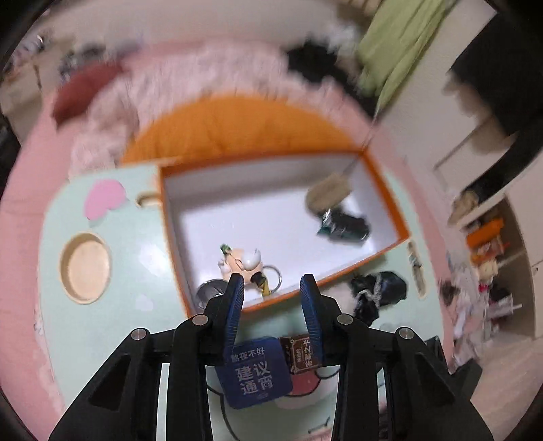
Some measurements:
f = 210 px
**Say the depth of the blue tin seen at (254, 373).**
15.8 cm

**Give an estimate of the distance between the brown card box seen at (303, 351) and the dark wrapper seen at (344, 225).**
15.0 cm

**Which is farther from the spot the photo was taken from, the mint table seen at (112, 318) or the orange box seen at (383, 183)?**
the orange box

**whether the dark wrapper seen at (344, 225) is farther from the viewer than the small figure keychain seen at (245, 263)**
yes

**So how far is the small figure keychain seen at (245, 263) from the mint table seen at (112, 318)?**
15.9 cm

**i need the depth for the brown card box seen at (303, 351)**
17.8 cm

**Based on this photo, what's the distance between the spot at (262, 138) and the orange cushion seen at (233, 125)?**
4.4 cm

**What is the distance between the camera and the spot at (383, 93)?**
83.4 cm

